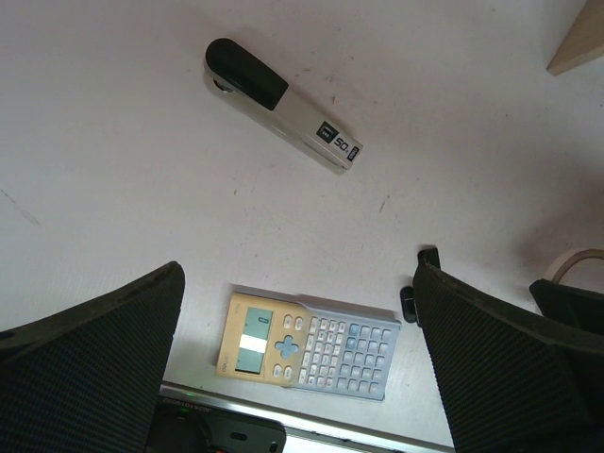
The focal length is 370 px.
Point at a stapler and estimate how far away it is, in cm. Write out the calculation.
Position in the image: (284, 90)
Edges: (206, 52), (352, 162)
Apparent size = sqrt((352 - 206)^2 + (162 - 52)^2) = 183 px
True size ≈ 14.2 cm
Distance = focal length * true size / apparent size = 370 * 14.2 / 183 = 28.7 cm
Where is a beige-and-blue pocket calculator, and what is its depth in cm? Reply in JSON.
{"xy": [307, 344], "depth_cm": 33.6}
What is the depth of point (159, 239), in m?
0.330
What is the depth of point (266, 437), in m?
0.346
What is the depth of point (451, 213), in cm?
36.4
